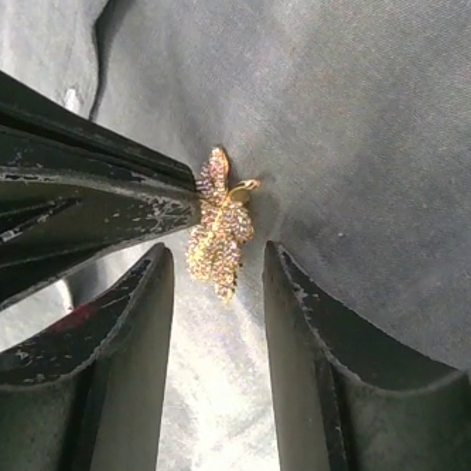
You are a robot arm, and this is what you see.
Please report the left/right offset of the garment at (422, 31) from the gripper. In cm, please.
Right: 4.0 centimetres.
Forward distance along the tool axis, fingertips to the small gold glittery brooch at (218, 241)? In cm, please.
0.8 centimetres.
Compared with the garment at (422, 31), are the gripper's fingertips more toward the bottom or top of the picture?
Bottom.
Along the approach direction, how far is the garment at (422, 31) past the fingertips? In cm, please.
1.0 centimetres.
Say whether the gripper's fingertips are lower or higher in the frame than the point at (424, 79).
Lower.
